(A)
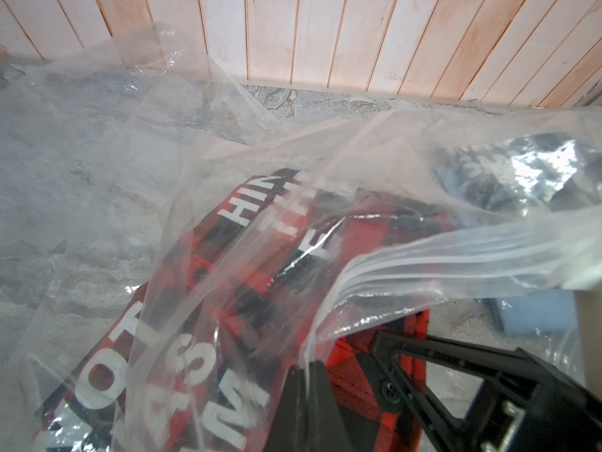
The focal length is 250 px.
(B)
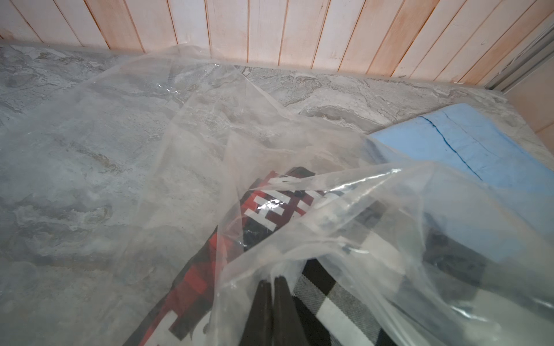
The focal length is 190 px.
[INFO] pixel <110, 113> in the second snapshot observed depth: 29.6 cm
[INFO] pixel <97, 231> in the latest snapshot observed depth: 22.2 cm
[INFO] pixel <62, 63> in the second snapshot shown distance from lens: 33.2 cm
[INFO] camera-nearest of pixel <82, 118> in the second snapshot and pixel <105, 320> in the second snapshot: Pixel <105, 320> in the second snapshot
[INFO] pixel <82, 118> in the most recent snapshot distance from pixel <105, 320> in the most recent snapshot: 26.2 cm
